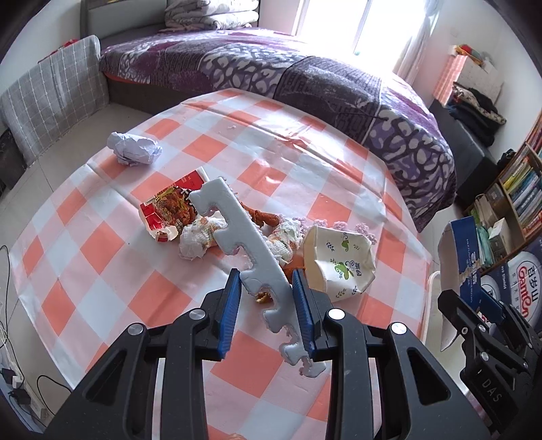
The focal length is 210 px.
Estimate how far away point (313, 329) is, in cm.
7.2
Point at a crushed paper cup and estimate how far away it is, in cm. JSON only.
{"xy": [338, 264], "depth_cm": 22.0}
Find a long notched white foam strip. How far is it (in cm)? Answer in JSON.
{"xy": [244, 244], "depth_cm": 11.7}
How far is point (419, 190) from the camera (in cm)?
42.5
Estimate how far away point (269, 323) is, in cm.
11.3
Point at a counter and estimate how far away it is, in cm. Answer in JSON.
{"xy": [111, 244], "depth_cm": 20.8}
